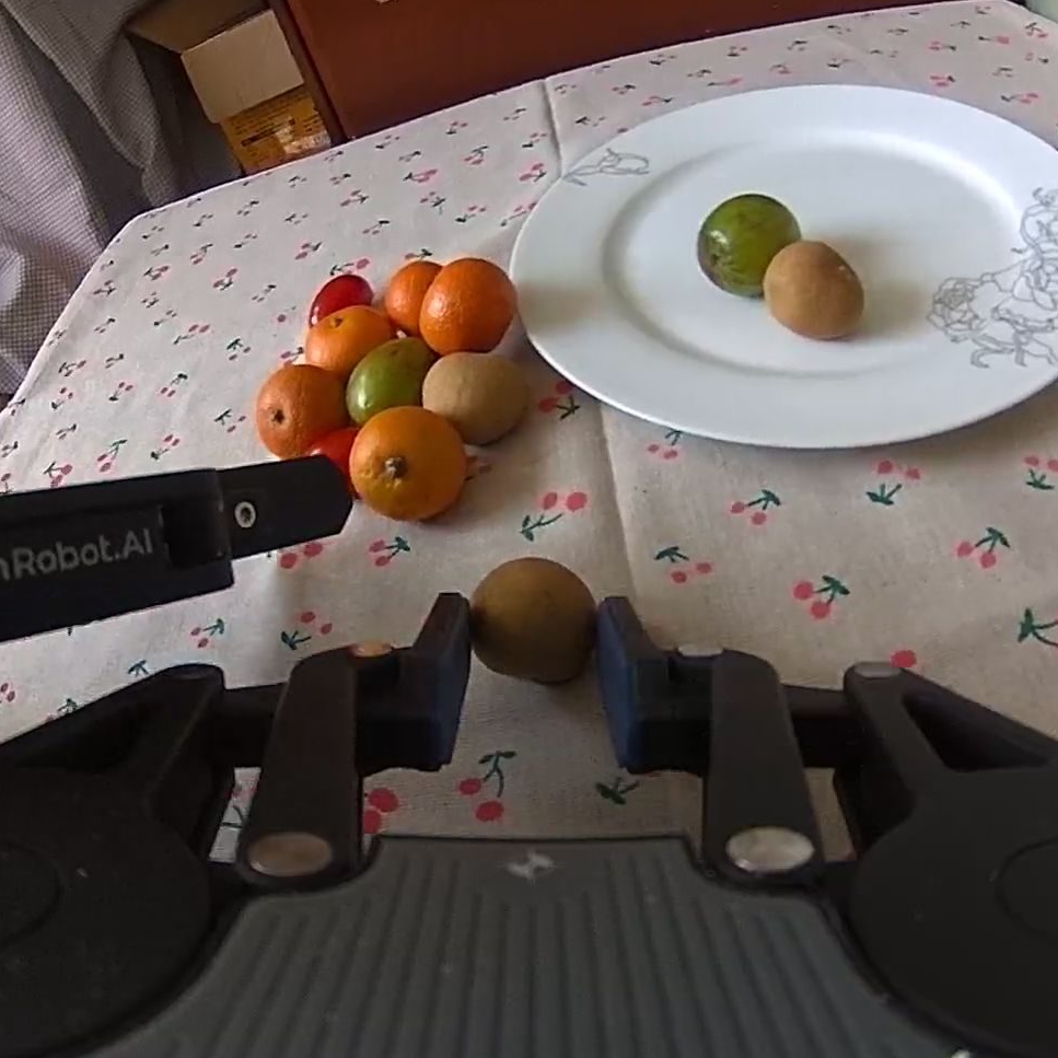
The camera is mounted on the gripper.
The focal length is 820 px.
Query: Shifting the cherry tomato at (341, 287) which way, right or left in the camera view, would widen the horizontal gap between it and the green fruit at (743, 232)?
Result: Left
Query: Which side of the green fruit at (743, 232), left or right in the camera view, faces away from the cherry tomato at (341, 287)?
Result: Right
Query: To keep the brown round fruit at (810, 281) in view, which half of the photo should you cover, the left or right?
Result: Left
